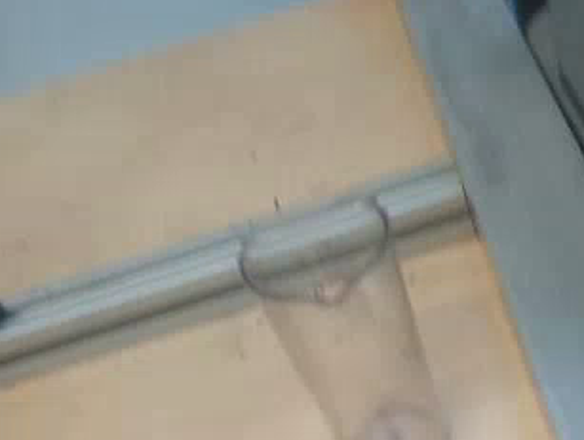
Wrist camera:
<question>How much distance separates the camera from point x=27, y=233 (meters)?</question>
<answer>Maybe 0.638 meters.</answer>
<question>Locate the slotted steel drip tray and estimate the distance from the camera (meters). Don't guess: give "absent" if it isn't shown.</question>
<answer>absent</answer>
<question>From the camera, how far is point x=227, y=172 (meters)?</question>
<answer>0.626 meters.</answer>
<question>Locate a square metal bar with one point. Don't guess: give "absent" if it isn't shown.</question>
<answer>x=567, y=277</answer>
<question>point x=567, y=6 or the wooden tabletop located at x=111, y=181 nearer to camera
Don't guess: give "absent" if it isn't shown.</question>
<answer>Closer: point x=567, y=6</answer>
